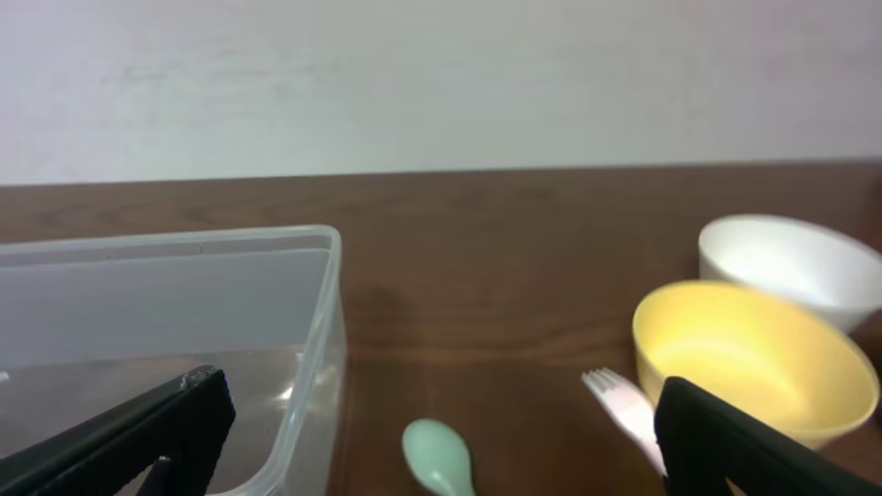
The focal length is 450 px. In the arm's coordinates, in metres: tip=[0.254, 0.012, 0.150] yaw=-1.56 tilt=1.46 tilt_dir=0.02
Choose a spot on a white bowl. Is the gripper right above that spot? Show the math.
White bowl: at (776, 254)
Going straight down, the gripper lands: below the picture
Offset right in the picture ≈ 0.274 m
Offset up in the picture ≈ 0.259 m
Picture right, in the arm's axes = (cos(yaw), sin(yaw)) = (cos(-1.56), sin(-1.56)) = (0.011, -1.000)
Picture up, in the arm's axes = (-sin(yaw), cos(yaw)) = (1.000, 0.011)
Move = offset right · picture right + offset up · picture up = 0.274 · (0.011, -1.000) + 0.259 · (1.000, 0.011) = (0.262, -0.271) m
Goal = tip + move = (0.254, 0.012) + (0.262, -0.271) = (0.516, -0.259) m
Length of the move = √(0.262² + (-0.271)²) = 0.377 m
Lined up (within 0.02 m)? 0.377 ≥ 0.02, so no
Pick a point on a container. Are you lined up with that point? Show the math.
Container: at (132, 309)
Going straight down, the gripper lands: below the picture
Offset right in the picture ≈ -0.230 m
Offset up in the picture ≈ 0.184 m
Picture right, in the arm's axes = (cos(yaw), sin(yaw)) = (cos(-1.56), sin(-1.56)) = (0.011, -1.000)
Picture up, in the arm's axes = (-sin(yaw), cos(yaw)) = (1.000, 0.011)
Move = offset right · picture right + offset up · picture up = -0.230 · (0.011, -1.000) + 0.184 · (1.000, 0.011) = (0.181, 0.232) m
Goal = tip + move = (0.254, 0.012) + (0.181, 0.232) = (0.435, 0.244) m
Length of the move = √(0.181² + 0.232²) = 0.294 m
Lined up (within 0.02 m)? 0.294 ≥ 0.02, so no
